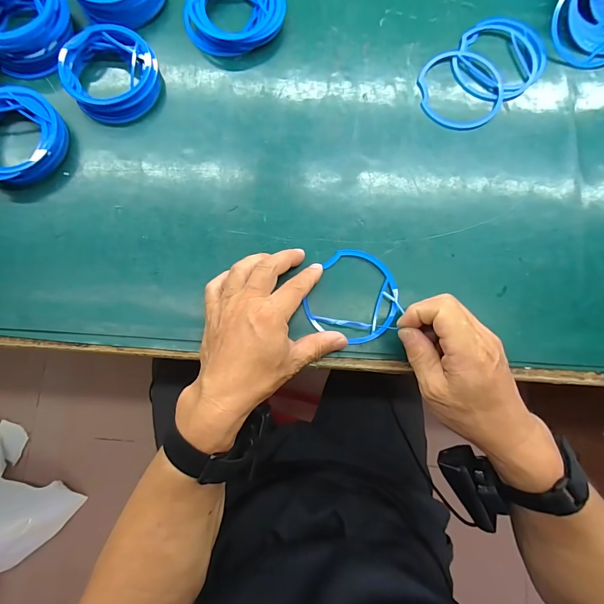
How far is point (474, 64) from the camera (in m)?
0.384
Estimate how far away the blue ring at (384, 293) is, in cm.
34.0
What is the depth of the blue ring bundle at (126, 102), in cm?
37.0
